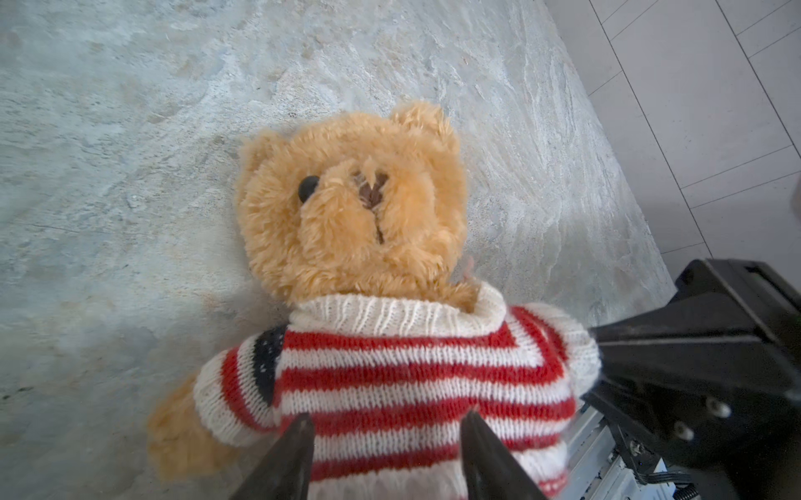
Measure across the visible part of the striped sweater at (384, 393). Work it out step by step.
True span ≈ 18.7 cm
Edge pixels: (195, 400), (589, 387)
Span in pixels = sqrt((589 - 195)^2 + (400 - 387)^2) = 394 px
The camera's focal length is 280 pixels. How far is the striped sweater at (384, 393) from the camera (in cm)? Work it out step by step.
Distance from the camera = focal length * true span / span in pixels = 280 * 18.7 / 394 = 13.3 cm
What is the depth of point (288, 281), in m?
0.159
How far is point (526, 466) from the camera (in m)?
0.114
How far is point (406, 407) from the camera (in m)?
0.119
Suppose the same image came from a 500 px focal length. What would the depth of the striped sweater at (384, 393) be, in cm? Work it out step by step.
Distance from the camera = focal length * true span / span in pixels = 500 * 18.7 / 394 = 23.7 cm
